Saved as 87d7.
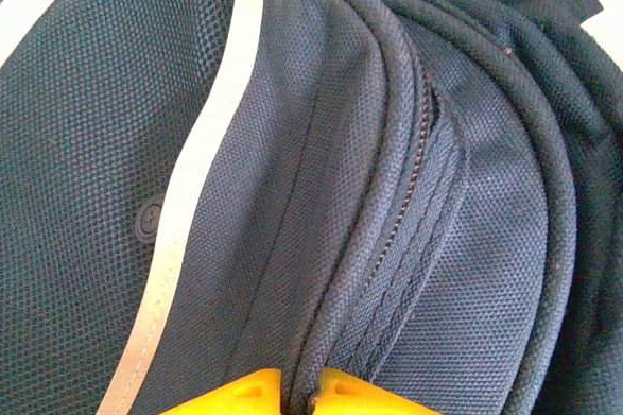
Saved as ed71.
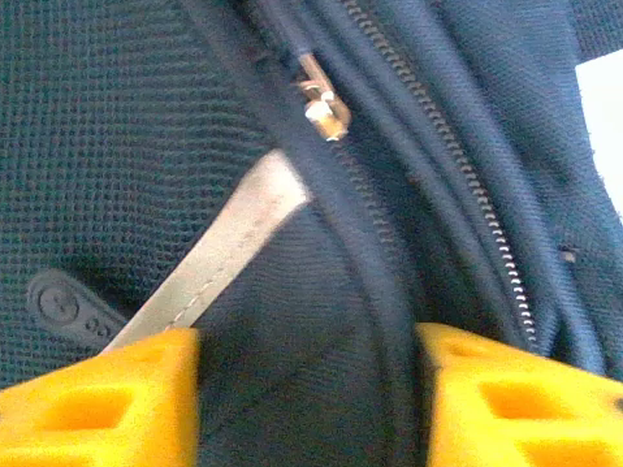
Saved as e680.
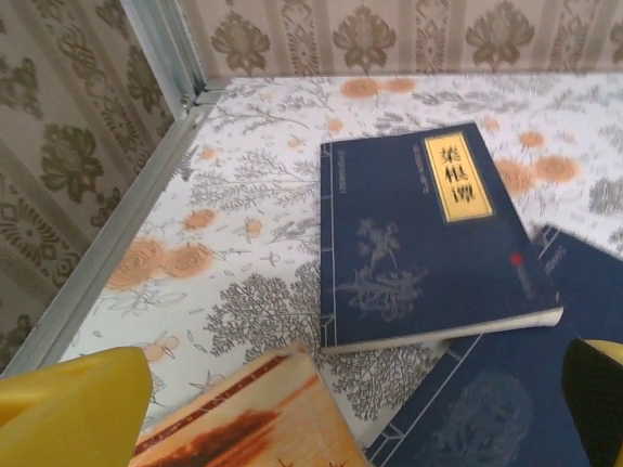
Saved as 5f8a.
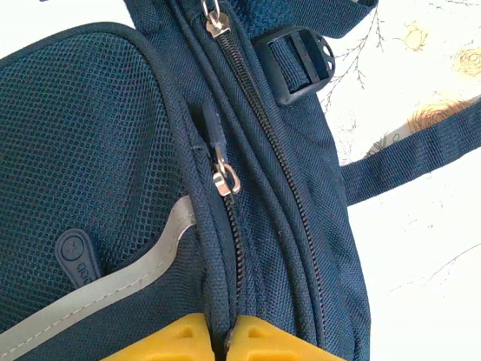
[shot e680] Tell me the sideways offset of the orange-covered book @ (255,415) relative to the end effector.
Left 46 millimetres
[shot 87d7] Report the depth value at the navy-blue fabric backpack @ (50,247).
Approximately 124 millimetres
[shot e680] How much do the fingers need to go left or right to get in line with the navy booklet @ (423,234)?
Right 45 millimetres
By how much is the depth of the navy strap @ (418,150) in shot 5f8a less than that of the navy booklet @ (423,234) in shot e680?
77 millimetres
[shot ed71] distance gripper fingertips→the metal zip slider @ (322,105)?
Approximately 45 millimetres
